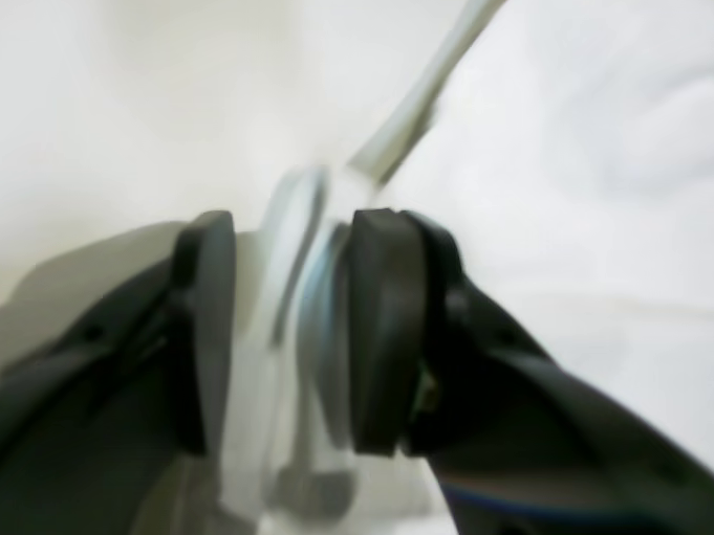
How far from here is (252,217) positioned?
123 mm

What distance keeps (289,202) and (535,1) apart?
0.310 feet

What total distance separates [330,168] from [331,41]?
0.096 feet

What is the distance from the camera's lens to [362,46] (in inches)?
5.44

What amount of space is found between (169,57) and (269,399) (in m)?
0.074

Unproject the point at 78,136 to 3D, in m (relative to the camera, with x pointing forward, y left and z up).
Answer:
(0.105, 0.053, 0.025)

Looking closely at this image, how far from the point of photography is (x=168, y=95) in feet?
0.374

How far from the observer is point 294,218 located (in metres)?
0.125

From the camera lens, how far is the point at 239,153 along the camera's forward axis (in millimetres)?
123

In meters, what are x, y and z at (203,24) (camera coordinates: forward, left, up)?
(0.117, 0.032, 0.051)

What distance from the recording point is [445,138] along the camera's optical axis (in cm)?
14.5

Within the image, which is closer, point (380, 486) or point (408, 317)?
point (408, 317)

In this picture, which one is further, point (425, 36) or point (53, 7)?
point (425, 36)

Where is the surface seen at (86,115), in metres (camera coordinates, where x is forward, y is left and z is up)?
(0.106, 0.052, 0.029)

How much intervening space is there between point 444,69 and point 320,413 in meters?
0.093

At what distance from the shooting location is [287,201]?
12.7 centimetres

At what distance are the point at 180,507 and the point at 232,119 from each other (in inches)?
3.22

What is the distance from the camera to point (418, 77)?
147 mm

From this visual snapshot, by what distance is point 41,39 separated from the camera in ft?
0.331

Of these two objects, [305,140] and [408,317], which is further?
[305,140]

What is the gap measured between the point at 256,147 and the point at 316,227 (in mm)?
22
